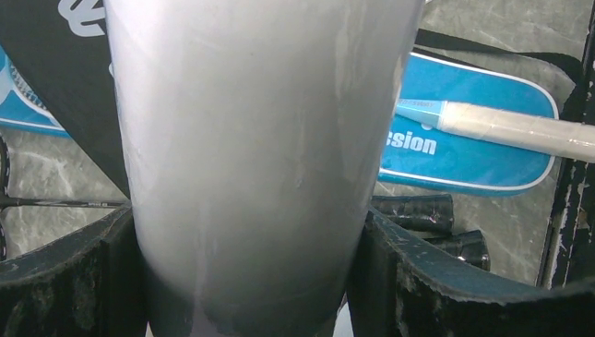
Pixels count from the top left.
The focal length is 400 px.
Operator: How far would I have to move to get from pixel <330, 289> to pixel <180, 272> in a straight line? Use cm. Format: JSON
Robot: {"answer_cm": 3.8}
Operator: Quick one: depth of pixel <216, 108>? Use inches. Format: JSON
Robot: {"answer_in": 2.7}
